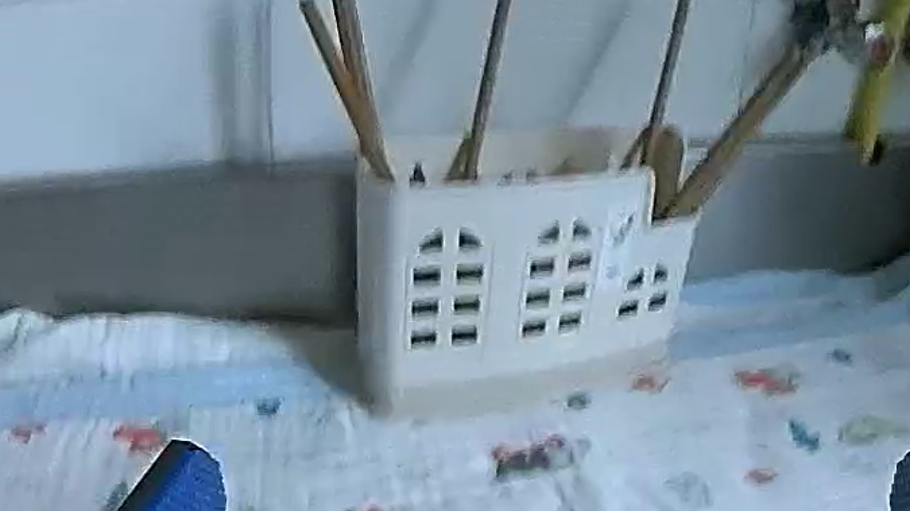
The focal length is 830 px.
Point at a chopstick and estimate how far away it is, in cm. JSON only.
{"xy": [492, 55], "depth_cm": 44.7}
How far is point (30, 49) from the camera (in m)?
0.400
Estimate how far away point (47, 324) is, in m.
0.420
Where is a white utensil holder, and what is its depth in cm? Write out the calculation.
Position in the image: (507, 286)
Endpoints: (520, 134), (533, 395)
Size in pixels = sqrt((533 - 520)^2 + (395 - 134)^2) = 261 px
Physical size ≈ 14.9 cm
Depth = focal length * physical size / size in pixels = 830 * 14.9 / 261 = 47.4 cm
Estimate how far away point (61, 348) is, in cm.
41.5
